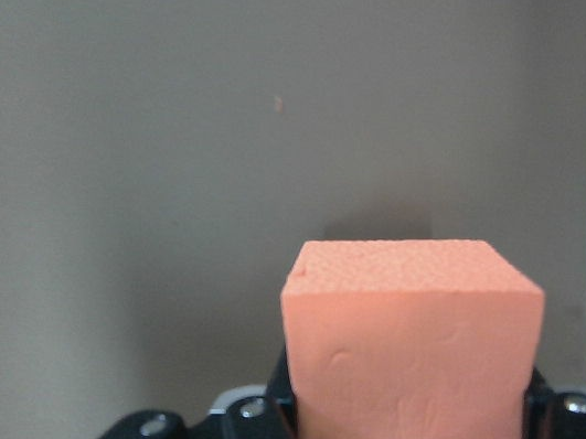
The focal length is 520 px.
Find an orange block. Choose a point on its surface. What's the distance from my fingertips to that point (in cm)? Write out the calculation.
Where the fingertips would meet: pixel (399, 360), depth ≈ 15.9 cm
Orange block: pixel (413, 335), depth ≈ 11.9 cm
Ahead = object depth − fingertip depth = 11.9 − 15.9 = -4.0 cm
Right of the fingertips ≈ 0.0 cm
Down from the fingertips ≈ -1.6 cm
Distance = √(ahead² + right² + down²) = √((-4.0)² + 0.0² + (-1.6)²) = 4.3 cm
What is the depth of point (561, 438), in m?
0.095
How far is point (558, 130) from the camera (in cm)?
18.0
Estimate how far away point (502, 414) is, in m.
0.106
